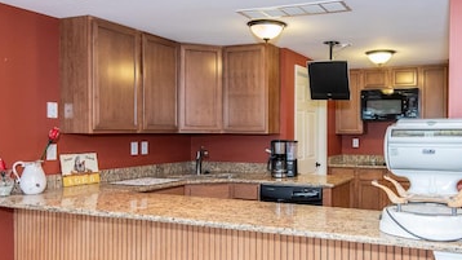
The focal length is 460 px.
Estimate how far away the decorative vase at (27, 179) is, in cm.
304.9
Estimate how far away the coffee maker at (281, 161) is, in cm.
457.8
